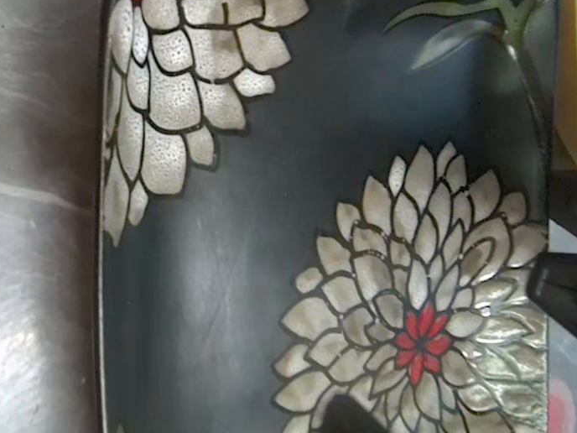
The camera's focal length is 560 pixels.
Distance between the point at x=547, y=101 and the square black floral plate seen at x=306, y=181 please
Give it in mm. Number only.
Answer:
112
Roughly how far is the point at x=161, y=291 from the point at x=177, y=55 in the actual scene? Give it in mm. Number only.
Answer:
64
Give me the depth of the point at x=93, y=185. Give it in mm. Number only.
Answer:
158
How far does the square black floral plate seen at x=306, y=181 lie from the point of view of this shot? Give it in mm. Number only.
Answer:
200
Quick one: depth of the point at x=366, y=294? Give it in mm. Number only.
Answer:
230
